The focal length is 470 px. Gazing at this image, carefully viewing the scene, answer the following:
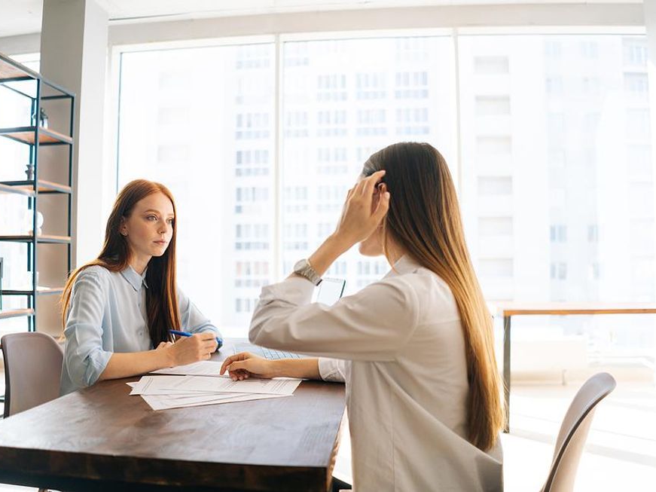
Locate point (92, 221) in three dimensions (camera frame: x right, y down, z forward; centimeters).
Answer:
(-194, -20, 384)

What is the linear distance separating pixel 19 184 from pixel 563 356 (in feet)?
13.9

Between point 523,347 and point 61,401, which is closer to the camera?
point 61,401

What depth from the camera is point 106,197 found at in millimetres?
4240

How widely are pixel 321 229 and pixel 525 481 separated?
100 inches

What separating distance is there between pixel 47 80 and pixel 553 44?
158 inches

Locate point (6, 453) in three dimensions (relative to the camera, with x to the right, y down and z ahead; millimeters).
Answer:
(-502, 323, 729)

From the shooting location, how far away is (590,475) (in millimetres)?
2196

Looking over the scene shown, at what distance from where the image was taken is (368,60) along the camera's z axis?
4.09 metres

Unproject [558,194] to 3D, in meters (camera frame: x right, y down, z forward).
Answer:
(1.92, -0.43, 3.94)

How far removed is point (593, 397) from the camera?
869 millimetres

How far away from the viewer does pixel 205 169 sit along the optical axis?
4193 millimetres

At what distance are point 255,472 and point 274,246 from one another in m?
3.46

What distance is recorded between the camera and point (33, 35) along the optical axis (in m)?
4.31

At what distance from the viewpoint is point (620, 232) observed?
395 centimetres

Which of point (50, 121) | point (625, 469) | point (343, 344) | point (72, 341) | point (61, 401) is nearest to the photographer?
point (343, 344)

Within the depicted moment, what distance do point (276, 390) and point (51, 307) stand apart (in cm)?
343

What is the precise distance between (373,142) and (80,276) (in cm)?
304

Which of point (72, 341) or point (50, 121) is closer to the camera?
point (72, 341)

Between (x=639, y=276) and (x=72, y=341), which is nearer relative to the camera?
(x=72, y=341)

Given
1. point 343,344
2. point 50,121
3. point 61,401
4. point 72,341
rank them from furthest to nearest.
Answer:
point 50,121, point 72,341, point 61,401, point 343,344

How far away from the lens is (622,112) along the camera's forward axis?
395cm

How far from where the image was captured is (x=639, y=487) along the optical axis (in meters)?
2.07
